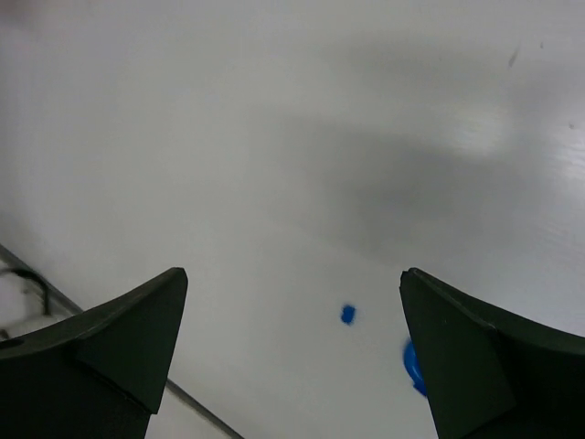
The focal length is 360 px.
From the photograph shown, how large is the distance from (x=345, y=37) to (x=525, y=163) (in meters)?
0.166

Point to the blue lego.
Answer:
[412,362]

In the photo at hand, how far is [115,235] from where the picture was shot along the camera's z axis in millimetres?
507

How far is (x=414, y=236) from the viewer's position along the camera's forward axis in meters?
0.294

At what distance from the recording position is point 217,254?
1.354 ft

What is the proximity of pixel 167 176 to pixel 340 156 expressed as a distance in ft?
0.734

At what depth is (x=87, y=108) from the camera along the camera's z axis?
476mm

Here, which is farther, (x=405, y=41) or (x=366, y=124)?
(x=366, y=124)

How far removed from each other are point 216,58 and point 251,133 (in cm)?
8.3

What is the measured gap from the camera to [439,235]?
0.284 m

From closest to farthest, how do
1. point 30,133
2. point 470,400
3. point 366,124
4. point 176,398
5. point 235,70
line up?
1. point 470,400
2. point 366,124
3. point 235,70
4. point 176,398
5. point 30,133

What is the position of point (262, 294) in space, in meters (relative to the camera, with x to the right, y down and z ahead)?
(-0.039, 0.076, 0.390)

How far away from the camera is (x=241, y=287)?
0.404 metres

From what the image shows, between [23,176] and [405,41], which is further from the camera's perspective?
[23,176]

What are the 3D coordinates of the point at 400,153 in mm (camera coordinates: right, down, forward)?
(80, -56, 284)

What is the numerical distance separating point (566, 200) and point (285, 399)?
336 mm

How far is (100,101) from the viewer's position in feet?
1.506

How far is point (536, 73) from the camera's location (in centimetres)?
23.0
